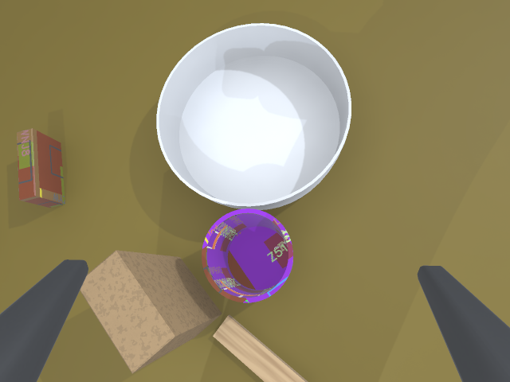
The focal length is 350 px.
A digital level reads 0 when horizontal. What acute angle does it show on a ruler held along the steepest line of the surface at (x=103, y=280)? 0°.
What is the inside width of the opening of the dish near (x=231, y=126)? 141 mm.
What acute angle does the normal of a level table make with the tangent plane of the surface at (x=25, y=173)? 90°.
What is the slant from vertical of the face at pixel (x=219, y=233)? 2°.
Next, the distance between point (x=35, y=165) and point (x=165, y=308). 181 mm.
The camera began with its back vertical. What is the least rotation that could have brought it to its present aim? 75°.
